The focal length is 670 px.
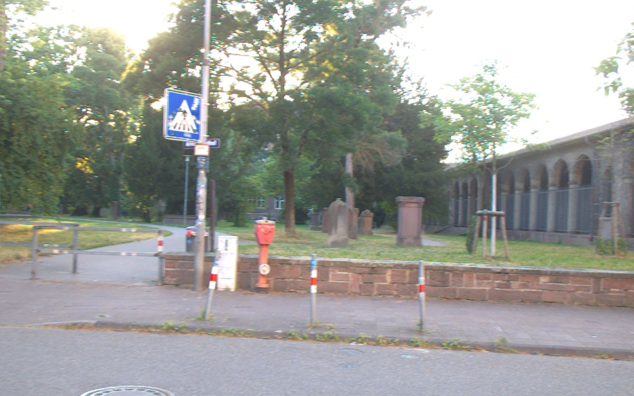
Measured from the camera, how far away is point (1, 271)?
45.2 ft

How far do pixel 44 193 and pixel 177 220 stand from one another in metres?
29.2

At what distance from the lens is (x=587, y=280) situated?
39.2 feet

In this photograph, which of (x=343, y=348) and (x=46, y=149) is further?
(x=46, y=149)

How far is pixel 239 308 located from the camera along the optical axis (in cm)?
1053

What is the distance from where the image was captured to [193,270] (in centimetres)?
1228

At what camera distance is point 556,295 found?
1198 centimetres

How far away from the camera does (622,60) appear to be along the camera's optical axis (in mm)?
11360

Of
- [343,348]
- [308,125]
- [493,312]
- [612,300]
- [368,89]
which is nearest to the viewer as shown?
[343,348]

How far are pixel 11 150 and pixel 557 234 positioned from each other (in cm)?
3011

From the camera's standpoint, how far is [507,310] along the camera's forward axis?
11131 millimetres

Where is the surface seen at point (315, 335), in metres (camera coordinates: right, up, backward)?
(-0.02, -1.73, -8.84)

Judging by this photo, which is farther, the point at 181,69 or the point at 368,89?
the point at 368,89

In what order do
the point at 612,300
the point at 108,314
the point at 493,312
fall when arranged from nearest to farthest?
the point at 108,314 → the point at 493,312 → the point at 612,300

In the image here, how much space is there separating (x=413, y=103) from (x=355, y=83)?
76.4 feet

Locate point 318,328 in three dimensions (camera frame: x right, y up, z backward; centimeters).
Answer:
(1, -171, -923)

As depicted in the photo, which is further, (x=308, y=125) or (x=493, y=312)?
(x=308, y=125)

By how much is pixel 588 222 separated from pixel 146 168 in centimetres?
3354

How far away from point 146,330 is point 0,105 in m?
17.3

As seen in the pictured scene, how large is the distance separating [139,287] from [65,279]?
1788 mm

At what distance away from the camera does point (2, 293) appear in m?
11.4

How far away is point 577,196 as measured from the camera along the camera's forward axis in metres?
38.3

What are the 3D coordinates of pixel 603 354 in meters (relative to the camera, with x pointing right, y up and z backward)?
(3.64, -1.89, -8.60)
